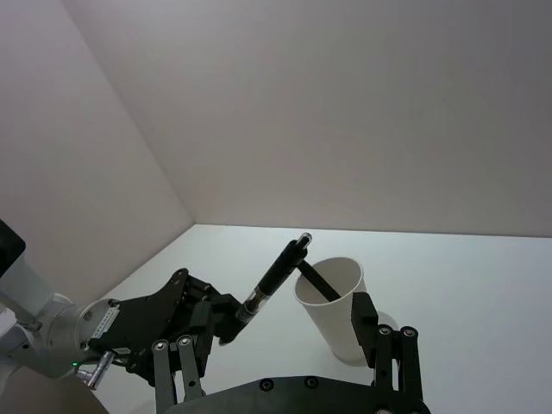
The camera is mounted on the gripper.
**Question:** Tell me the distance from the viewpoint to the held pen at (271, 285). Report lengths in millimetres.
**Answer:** 201mm

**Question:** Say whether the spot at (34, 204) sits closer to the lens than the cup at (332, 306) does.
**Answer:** No

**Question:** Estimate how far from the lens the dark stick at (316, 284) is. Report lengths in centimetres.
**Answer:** 43.2cm

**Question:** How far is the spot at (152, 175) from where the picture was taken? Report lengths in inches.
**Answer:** 39.8in

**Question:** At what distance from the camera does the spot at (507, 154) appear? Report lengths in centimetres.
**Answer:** 44.6cm

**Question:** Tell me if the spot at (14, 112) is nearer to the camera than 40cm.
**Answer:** No

